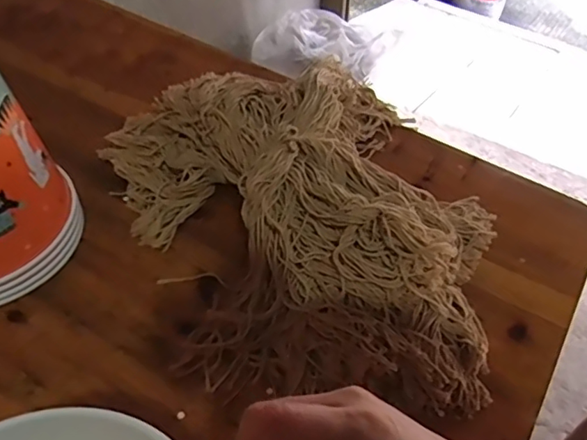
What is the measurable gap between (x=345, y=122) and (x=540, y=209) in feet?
0.72

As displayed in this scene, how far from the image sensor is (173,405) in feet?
1.33

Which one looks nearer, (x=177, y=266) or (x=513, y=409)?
(x=513, y=409)

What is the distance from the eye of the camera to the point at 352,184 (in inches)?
18.63

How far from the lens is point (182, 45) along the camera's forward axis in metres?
0.72

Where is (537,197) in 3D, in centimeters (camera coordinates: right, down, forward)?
(25.3, -2.4, 54.6)

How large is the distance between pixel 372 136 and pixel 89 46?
1.288 feet

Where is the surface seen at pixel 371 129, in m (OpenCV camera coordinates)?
(0.087, -0.101, 0.593)

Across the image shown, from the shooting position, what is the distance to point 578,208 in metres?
0.54

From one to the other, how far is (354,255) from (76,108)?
0.39m

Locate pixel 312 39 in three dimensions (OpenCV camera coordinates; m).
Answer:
(0.044, -0.404, 1.203)

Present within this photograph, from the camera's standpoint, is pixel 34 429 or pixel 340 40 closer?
pixel 34 429

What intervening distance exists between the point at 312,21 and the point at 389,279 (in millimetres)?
982

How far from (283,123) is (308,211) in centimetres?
10.8

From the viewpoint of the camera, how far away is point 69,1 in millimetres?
763

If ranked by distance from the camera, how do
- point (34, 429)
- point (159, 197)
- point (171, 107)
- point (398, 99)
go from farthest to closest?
1. point (398, 99)
2. point (171, 107)
3. point (159, 197)
4. point (34, 429)

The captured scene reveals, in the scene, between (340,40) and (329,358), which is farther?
(340,40)

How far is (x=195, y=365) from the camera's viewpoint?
16.57 inches

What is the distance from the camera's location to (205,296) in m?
0.47

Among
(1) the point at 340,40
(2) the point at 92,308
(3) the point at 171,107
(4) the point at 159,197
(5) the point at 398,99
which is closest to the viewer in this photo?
(2) the point at 92,308

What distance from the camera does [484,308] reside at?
46.1 centimetres

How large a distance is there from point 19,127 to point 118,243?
0.427 ft

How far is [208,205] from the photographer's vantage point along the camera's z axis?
0.53 metres
